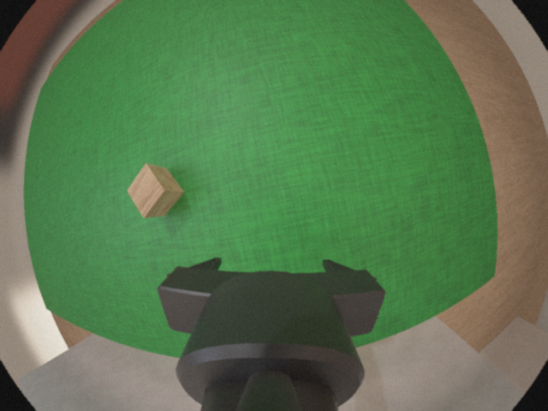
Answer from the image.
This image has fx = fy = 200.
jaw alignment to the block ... 13.6 centimetres to the left, 6.2 centimetres up
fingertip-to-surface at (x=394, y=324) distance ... 22.1 centimetres
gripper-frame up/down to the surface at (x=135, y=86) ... 25.3 centimetres up
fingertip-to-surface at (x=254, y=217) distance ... 7.2 centimetres
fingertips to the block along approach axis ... 3.7 centimetres
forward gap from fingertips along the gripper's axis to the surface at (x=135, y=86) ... 12.5 centimetres
